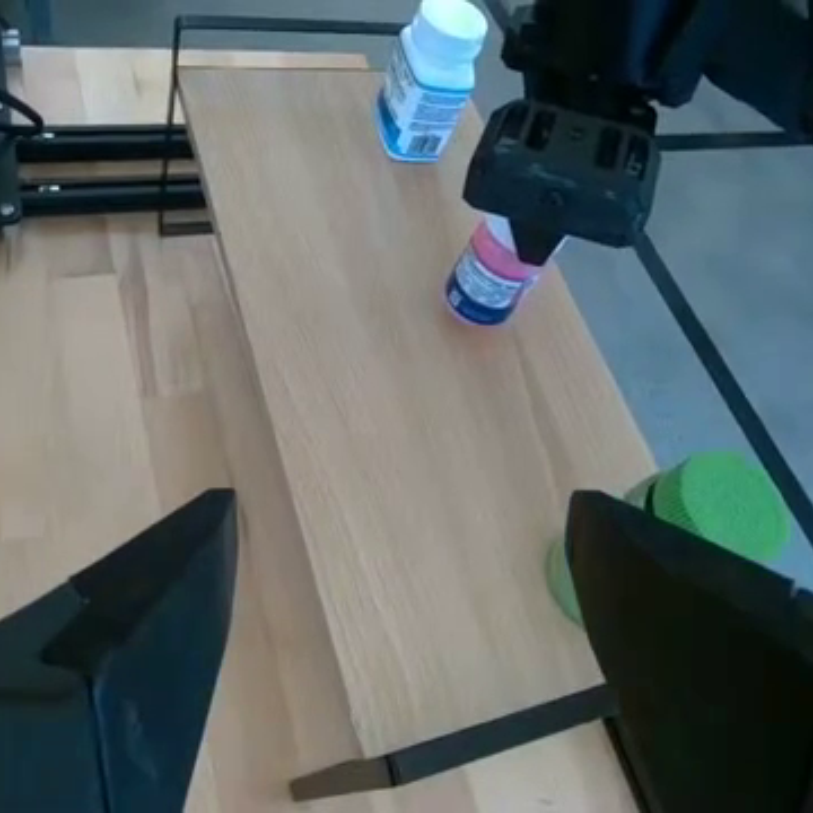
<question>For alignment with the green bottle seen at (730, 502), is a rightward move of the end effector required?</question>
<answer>Yes</answer>
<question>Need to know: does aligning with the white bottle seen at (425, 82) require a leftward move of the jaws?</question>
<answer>No</answer>
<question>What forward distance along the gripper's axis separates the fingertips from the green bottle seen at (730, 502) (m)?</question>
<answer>Around 0.130 metres</answer>
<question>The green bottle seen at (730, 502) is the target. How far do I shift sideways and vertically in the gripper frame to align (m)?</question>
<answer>Right 0.131 metres, then down 0.068 metres</answer>
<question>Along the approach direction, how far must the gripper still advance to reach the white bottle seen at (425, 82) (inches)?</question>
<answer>Around 13.6 inches</answer>
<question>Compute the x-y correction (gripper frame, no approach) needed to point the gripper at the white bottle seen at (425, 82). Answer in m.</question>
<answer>Right 0.044 metres, then up 0.079 metres</answer>
